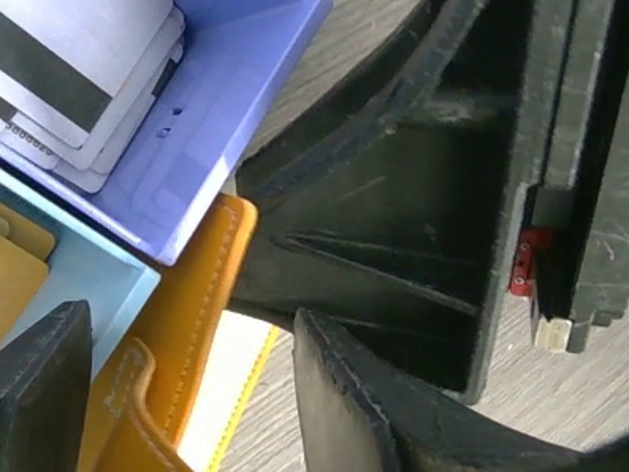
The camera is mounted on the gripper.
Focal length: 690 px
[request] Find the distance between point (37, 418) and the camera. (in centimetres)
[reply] 9.3
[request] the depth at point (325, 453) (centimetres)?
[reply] 11.0
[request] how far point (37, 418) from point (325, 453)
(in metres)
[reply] 0.045
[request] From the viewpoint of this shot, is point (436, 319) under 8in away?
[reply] yes
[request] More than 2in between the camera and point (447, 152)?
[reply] yes
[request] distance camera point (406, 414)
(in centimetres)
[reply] 8.8
